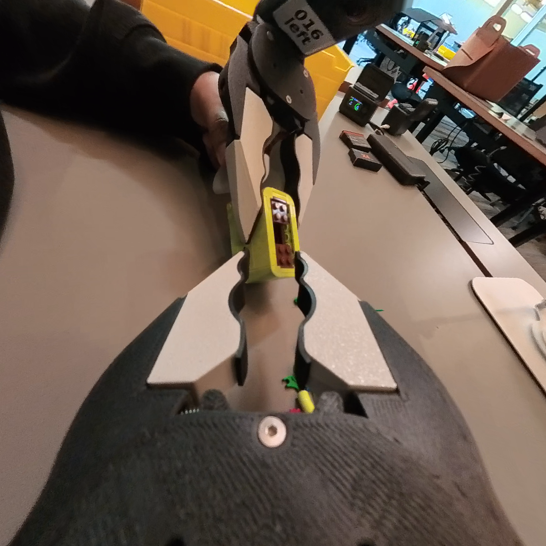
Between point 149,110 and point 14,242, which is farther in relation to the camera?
point 149,110

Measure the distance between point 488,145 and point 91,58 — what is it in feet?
6.612

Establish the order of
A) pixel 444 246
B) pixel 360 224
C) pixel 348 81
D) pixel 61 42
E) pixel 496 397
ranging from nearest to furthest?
pixel 61 42 < pixel 496 397 < pixel 360 224 < pixel 444 246 < pixel 348 81

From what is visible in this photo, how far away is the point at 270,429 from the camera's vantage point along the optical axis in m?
0.052

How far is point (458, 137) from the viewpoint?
2.300 m

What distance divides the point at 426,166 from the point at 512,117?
194.1cm

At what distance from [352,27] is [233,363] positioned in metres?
0.218

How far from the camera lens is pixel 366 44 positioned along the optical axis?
14.250 ft

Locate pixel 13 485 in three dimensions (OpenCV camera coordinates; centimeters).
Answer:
(-11.3, 9.3, 10.0)

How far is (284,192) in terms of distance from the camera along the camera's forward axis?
0.177 m

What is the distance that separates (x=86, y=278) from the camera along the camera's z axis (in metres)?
0.156

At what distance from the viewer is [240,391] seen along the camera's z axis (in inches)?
5.91

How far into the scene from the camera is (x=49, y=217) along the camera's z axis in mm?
169

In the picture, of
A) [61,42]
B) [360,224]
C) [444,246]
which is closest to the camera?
[61,42]

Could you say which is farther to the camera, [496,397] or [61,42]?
[496,397]

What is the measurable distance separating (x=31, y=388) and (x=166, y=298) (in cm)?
7.9

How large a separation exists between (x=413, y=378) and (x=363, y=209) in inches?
12.09

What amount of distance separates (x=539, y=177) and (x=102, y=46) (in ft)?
6.820

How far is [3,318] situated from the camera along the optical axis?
12.9cm

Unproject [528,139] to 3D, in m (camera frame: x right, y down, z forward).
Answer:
(1.374, -0.719, 1.241)

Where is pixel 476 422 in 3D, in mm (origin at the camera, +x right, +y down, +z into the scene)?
(176, 130, 199)

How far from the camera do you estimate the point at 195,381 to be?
2.50 inches

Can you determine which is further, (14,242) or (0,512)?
(14,242)
